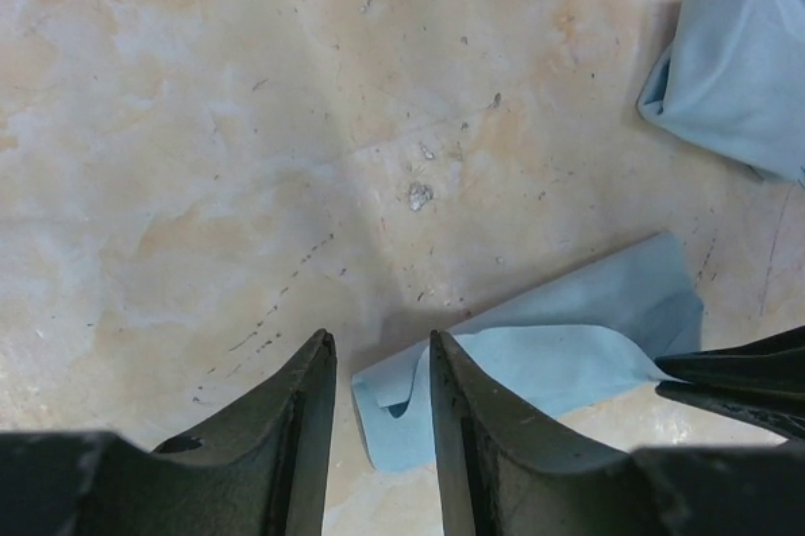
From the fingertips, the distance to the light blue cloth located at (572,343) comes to 82 mm.
